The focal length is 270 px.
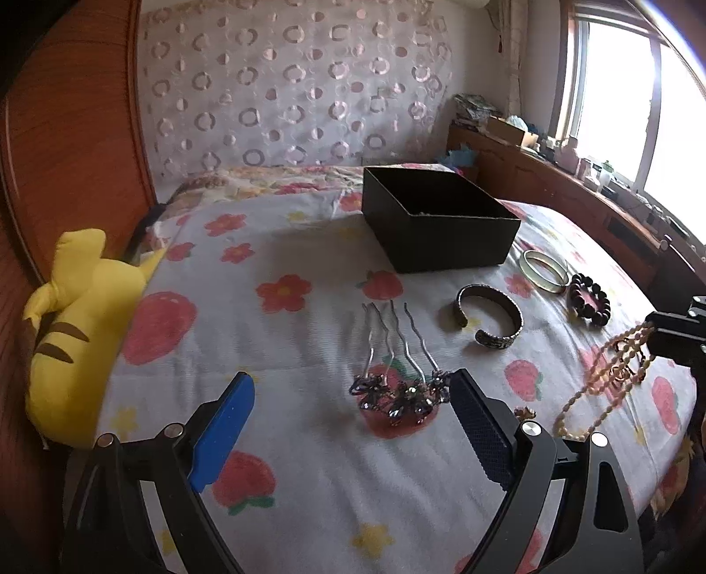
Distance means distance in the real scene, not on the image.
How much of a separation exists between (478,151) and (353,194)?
186.4 centimetres

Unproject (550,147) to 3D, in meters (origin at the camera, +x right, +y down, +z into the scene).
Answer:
(1.370, -1.061, 1.277)

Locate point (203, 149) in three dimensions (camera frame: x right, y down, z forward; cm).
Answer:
(-108.6, -109.8, 153.0)

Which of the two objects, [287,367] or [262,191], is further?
[262,191]

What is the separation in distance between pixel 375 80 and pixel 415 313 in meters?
2.06

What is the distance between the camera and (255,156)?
5.597 feet

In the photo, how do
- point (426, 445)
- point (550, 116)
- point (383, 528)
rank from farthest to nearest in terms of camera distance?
point (550, 116)
point (426, 445)
point (383, 528)

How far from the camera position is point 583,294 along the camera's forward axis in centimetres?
23.6

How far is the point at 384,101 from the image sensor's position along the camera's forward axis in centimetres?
161.9

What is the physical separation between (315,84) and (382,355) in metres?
2.01

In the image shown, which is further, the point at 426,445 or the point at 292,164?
the point at 292,164

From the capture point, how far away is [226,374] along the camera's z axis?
155 mm

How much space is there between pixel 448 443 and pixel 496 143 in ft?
6.55

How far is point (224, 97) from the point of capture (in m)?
1.32

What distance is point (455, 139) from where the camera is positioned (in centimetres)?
183.5

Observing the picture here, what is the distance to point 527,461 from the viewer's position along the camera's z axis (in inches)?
2.06

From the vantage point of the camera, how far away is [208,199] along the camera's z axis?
35.08 inches

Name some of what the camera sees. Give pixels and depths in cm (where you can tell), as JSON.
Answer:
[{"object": "floral bedspread", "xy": [309, 336], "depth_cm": 18.1}, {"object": "pearl necklace", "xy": [611, 373]}, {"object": "hair comb", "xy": [411, 401], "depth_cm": 13.8}]
